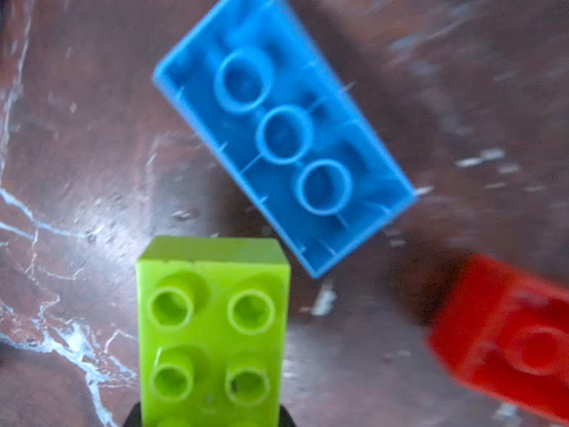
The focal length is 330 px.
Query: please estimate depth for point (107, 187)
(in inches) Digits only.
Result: 4.2
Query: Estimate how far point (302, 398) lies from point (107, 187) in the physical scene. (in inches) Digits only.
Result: 4.1
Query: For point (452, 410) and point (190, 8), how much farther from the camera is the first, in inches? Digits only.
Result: 1.4
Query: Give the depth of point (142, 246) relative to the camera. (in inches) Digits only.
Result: 4.4
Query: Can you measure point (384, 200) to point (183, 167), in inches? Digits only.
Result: 2.4
